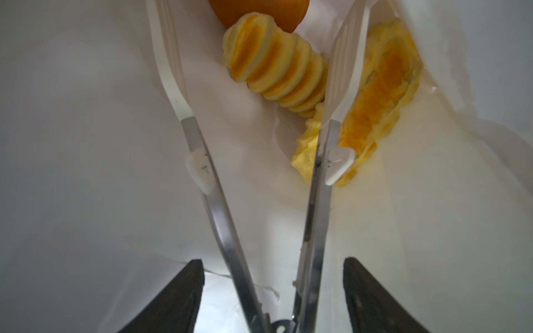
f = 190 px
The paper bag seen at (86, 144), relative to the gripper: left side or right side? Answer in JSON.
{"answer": "left"}
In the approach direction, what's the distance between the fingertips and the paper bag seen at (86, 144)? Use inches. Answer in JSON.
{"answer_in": 2.5}
